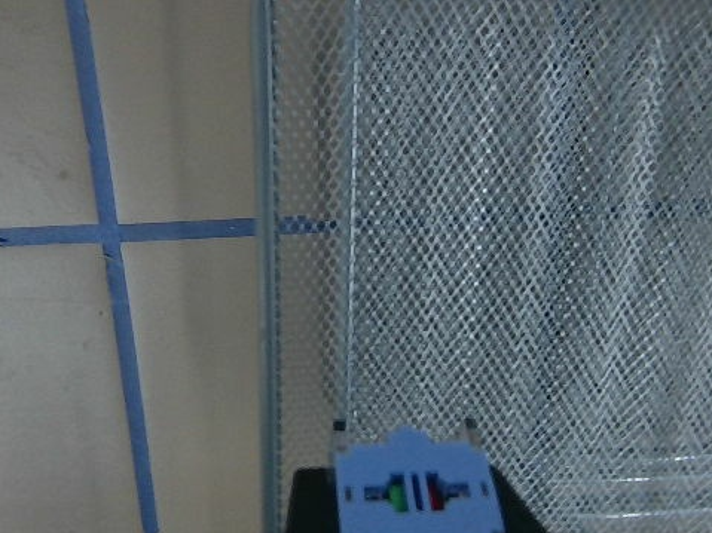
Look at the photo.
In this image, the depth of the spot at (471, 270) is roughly 341 millimetres.
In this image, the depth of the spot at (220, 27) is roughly 330 millimetres.
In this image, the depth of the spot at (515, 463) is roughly 365 millimetres.
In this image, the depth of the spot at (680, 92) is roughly 314 millimetres.
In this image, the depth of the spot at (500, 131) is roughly 321 millimetres.
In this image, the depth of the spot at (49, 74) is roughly 333 millimetres.
